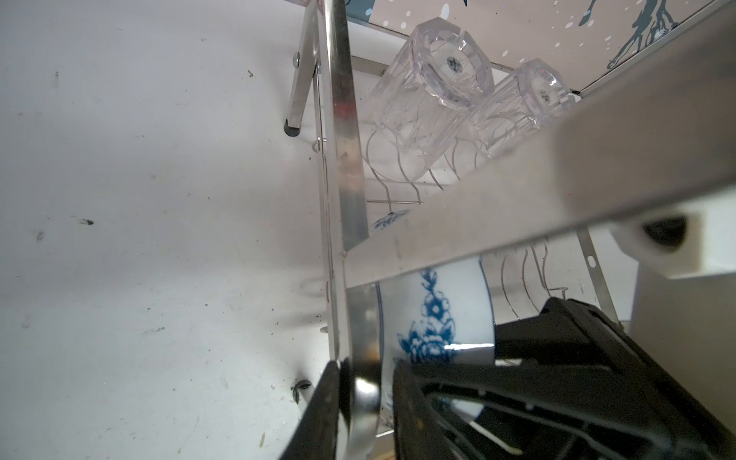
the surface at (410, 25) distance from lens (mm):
403
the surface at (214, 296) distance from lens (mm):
202
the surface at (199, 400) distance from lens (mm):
182
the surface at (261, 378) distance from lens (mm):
200
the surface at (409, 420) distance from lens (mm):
67
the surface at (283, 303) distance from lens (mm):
220
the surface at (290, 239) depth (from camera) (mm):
237
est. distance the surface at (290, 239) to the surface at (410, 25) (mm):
373
